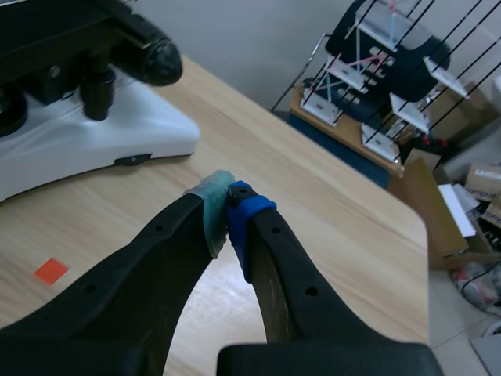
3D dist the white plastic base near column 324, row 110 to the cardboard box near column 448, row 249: 1.03 m
